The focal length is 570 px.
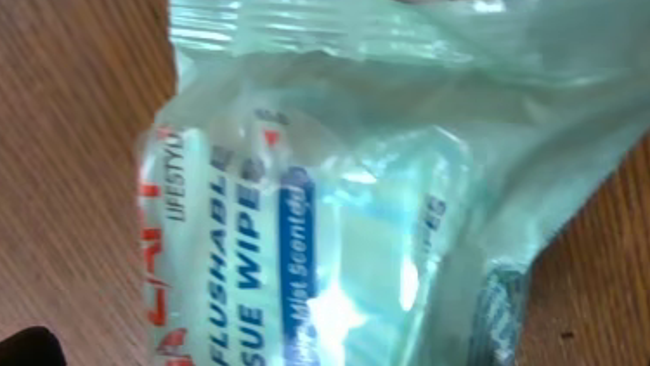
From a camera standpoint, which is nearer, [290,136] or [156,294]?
[290,136]

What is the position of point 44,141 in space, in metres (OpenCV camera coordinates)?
(-0.055, -0.008, 0.117)

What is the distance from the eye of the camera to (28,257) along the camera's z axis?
129 mm

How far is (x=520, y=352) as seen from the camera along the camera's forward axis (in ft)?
0.431

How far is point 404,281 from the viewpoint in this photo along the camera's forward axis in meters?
0.069

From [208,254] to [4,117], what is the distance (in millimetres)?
64

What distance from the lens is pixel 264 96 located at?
0.072 meters

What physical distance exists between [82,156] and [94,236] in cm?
1.9

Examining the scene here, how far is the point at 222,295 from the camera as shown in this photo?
79 millimetres

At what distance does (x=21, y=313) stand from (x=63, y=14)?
0.071 m

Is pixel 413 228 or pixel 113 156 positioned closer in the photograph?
pixel 413 228

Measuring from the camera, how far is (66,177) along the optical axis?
0.393 feet

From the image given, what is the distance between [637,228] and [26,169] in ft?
0.419

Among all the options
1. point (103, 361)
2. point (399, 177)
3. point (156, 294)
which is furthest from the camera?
point (103, 361)

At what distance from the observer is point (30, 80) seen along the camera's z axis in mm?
111

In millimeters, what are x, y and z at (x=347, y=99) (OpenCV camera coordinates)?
(3, -10, 68)

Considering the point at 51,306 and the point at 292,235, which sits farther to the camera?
the point at 51,306

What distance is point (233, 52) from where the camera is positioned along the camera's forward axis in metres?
0.099

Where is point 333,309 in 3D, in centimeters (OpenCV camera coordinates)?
(0.1, 1.6, 7.2)

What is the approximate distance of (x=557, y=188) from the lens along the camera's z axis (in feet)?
0.230

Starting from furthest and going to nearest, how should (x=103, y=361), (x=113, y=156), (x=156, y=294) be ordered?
(x=103, y=361) > (x=113, y=156) > (x=156, y=294)

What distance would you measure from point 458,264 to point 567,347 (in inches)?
2.89
